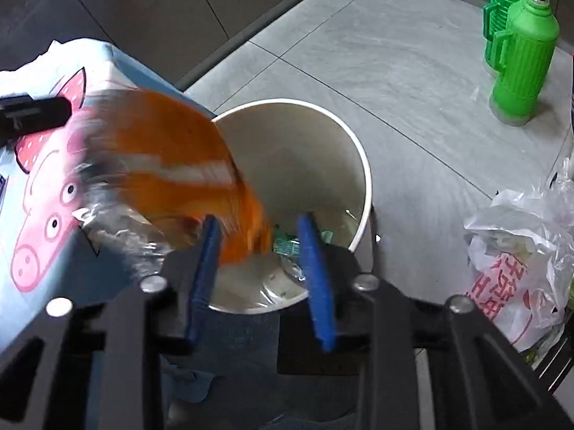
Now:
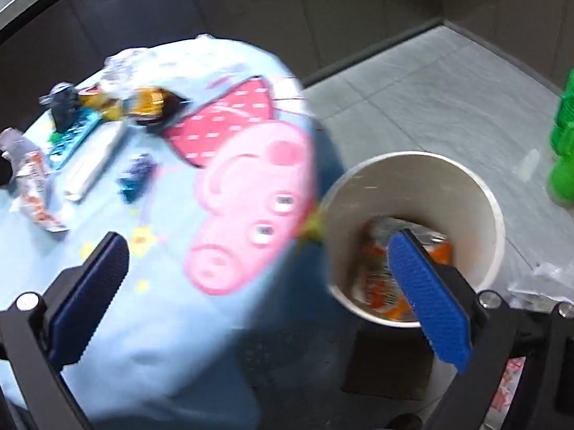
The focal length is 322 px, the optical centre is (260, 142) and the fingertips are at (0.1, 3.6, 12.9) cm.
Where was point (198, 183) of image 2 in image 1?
[25, 188]
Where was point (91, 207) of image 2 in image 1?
out of view
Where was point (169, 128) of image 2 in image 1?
[19, 141]
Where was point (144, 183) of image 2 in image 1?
out of view
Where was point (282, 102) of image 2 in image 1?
[91, 88]
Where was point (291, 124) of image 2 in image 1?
[90, 108]
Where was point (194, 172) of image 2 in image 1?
[26, 179]
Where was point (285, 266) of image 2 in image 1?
[70, 256]
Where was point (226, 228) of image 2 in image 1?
[33, 227]
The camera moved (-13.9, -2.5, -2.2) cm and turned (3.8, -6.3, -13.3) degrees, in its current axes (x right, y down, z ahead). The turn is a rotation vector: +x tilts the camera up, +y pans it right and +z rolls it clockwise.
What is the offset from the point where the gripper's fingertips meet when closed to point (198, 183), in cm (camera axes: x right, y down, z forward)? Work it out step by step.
In image 1: (25, 188)
Lens distortion: too large to triangulate
Estimated depth ≈ 27.5 cm
Right of the camera = (x - centre x) · depth / focal length = (198 - 260) · 27.5 / 322 = -5.3 cm
Down from the camera = (y - centre y) · depth / focal length = (183 - 142) · 27.5 / 322 = 3.5 cm
Offset = (right, down, depth) - fingertips = (-5.3, 3.5, 27.5) - (0.1, 3.6, 12.9) = (-5.4, -0.1, 14.6) cm
Between the fingers? no
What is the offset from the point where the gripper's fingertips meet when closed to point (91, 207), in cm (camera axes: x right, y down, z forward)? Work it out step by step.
In image 1: out of view, so can't triangulate
Estimated depth ≈ 30.0 cm
Right of the camera ≈ -17.7 cm
Down from the camera ≈ 6.8 cm
Offset = (right, down, depth) - fingertips = (-17.7, 6.8, 30.0) - (0.1, 3.6, 12.9) = (-17.8, 3.2, 17.1) cm
Between the fingers? no
